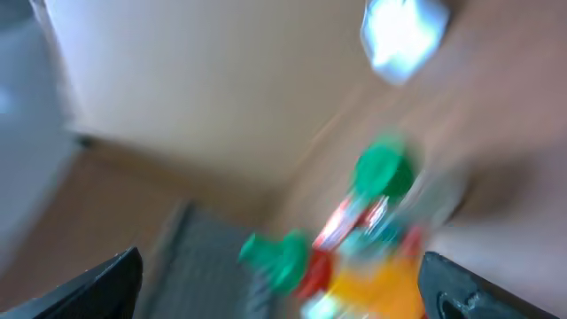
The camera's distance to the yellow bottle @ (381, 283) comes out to 20.8 cm.
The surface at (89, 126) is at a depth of 107.3 cm.
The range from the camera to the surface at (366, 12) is 49.2 cm.
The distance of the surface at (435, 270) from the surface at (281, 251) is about 14.1 cm.
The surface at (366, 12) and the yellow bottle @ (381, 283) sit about 45.0 cm from each other.
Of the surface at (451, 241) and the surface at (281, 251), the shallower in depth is the surface at (281, 251).
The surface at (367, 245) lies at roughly 35.7 cm from the camera.
